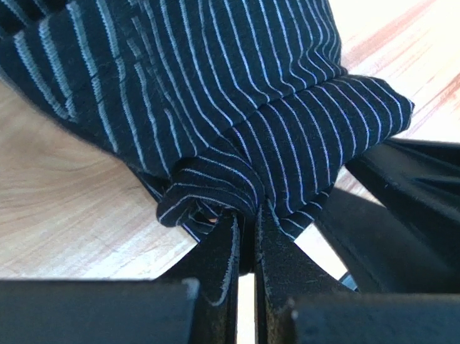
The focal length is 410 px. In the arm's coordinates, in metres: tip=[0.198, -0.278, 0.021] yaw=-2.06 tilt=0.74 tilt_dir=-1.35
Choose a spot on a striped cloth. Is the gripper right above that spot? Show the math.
Striped cloth: pixel (154, 29)
Spot straight below the gripper: (224, 188)
Gap right in the image: about -0.027 m
Gap up in the image: about 0.064 m
Image right, in the arm's axes = (cos(yaw), sin(yaw)) = (cos(-2.06), sin(-2.06)) = (-0.470, -0.883)
Image up, in the arm's axes = (-sin(yaw), cos(yaw)) = (0.883, -0.470)
Move = gap right * image right + gap up * image up = -0.027 * (-0.470, -0.883) + 0.064 * (0.883, -0.470) = (0.069, -0.006) m
Goal = tip + move = (0.198, -0.278) + (0.069, -0.006) = (0.267, -0.284) m
Distance to move = sqrt(0.069^2 + (-0.006)^2) = 0.069 m
Lined up (within 0.02 m)? 0.069 >= 0.02, so no
